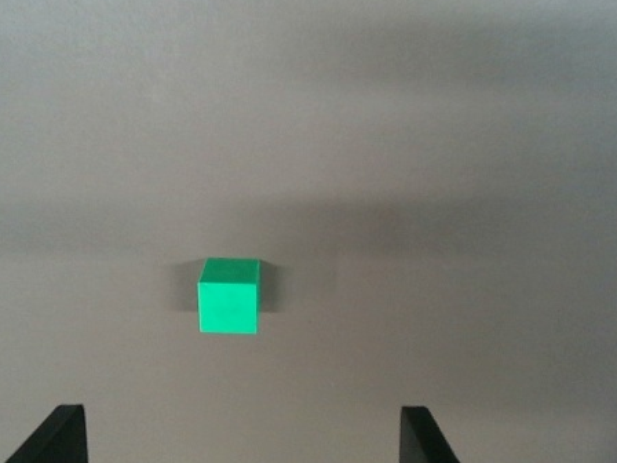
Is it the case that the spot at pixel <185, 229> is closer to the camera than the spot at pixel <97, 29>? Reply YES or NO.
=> NO
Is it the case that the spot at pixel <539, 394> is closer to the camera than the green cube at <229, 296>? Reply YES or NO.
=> NO
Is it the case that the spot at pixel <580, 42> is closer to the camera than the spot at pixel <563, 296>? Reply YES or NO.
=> YES
